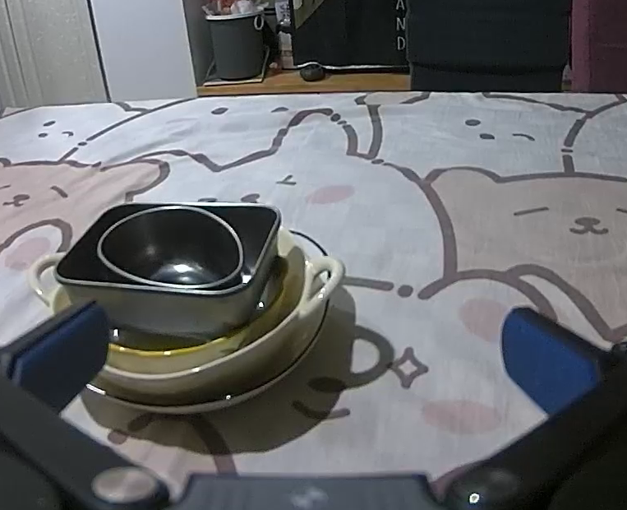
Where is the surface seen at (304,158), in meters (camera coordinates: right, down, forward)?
(-0.010, -0.110, 0.694)

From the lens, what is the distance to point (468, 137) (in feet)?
2.312

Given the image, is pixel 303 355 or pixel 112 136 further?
pixel 112 136

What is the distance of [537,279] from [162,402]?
0.302 metres

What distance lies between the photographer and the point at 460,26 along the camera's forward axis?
1.327 m

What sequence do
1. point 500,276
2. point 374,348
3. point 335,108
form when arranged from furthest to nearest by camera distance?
point 335,108, point 500,276, point 374,348

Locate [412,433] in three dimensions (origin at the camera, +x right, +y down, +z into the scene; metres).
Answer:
(0.061, 0.113, 0.370)

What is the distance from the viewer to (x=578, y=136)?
679 mm

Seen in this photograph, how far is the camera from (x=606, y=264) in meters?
0.478

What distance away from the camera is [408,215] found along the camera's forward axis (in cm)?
57.6

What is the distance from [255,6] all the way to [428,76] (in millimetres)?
1226

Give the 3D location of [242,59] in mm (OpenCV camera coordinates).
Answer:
(-296, -807, 2444)

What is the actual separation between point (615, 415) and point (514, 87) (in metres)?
1.449

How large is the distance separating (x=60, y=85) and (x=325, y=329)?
2.666m

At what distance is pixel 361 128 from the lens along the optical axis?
753 millimetres

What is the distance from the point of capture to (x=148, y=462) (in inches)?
14.39

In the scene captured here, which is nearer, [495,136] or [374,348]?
[374,348]

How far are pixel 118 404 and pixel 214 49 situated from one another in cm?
228.1

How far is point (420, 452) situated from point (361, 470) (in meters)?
0.037

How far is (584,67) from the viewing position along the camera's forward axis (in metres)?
1.903

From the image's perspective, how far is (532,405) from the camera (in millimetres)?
372

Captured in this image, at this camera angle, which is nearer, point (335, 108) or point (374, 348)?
point (374, 348)

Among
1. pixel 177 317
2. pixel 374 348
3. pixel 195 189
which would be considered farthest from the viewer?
pixel 195 189
